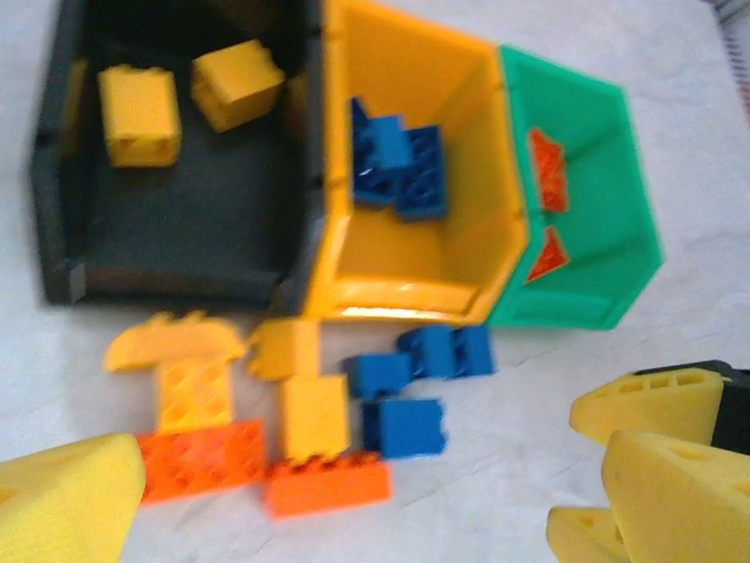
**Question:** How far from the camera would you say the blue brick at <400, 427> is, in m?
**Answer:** around 0.256m

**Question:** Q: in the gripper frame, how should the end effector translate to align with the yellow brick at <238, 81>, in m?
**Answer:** left 0.076m, up 0.061m

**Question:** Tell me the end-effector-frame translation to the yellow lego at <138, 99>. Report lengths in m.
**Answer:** left 0.121m, up 0.054m, forward 0.190m

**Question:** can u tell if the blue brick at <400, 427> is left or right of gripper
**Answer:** right

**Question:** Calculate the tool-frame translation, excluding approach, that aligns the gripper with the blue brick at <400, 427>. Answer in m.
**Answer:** right 0.017m, down 0.112m

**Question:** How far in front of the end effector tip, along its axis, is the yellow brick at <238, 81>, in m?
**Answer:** around 0.224m

